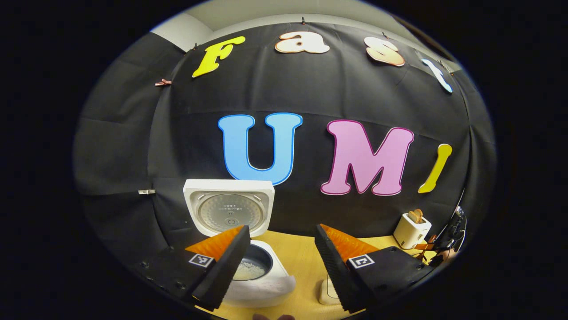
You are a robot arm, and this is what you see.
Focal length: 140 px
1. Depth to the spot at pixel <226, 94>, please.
50.3 cm.
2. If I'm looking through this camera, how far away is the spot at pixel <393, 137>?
39.4 cm.
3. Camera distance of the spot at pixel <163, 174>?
59.4 cm.
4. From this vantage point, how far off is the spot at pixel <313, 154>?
49.3 cm.
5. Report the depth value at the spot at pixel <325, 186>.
51.4 cm.
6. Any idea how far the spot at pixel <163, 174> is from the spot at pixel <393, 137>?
111.9 cm.
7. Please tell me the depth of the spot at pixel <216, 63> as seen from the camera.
48.4 cm.
